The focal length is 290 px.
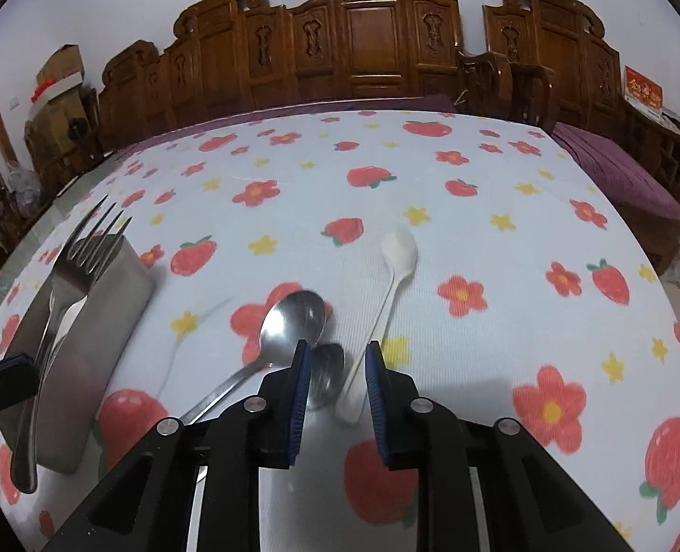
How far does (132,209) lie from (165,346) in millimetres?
294

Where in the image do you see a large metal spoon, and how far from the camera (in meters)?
(293, 320), 0.164 meters

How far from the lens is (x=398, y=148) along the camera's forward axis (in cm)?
35.0

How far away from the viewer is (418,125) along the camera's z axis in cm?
41.2

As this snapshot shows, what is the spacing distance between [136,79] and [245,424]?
1907mm

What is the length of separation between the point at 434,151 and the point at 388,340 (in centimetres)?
28.1

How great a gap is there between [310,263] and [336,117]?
382 millimetres

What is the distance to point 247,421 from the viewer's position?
0.07 meters

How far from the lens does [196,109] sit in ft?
3.70

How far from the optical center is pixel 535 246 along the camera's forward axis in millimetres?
206

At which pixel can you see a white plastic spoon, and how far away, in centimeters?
(398, 254), 20.8 centimeters

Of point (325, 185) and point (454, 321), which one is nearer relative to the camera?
point (454, 321)

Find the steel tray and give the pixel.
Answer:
(120, 282)

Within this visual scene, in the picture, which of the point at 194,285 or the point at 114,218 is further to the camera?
the point at 114,218

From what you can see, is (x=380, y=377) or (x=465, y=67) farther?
(x=465, y=67)

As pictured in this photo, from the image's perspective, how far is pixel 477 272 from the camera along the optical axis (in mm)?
195

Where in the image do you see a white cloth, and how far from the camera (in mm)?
[480,207], 248 mm

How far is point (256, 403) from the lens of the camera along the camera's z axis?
0.255ft

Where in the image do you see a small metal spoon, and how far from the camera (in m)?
(328, 371), 0.151 m

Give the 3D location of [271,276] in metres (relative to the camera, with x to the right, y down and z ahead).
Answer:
(-0.052, 0.000, 0.215)

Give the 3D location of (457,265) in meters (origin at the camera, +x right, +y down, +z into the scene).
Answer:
(0.087, -0.008, 0.202)

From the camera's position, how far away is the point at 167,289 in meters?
0.22
